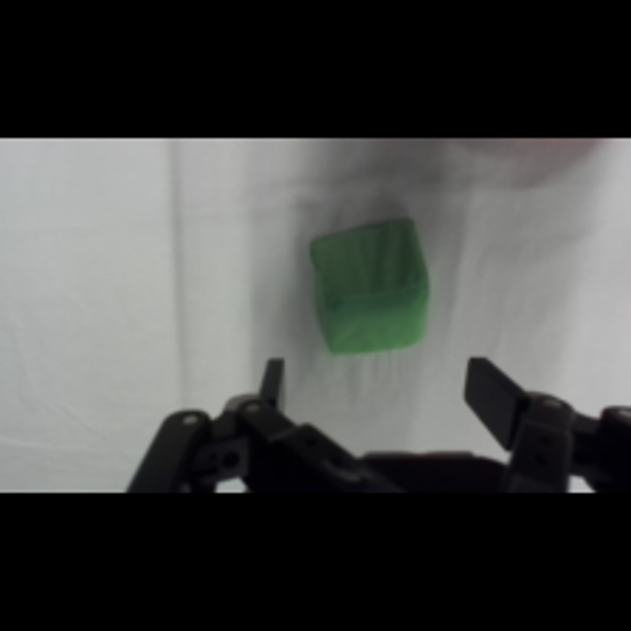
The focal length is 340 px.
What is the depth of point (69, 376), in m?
0.314
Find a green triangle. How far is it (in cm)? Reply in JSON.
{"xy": [370, 285], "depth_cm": 24.0}
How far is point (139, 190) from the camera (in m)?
0.270
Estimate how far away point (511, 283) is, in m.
0.274
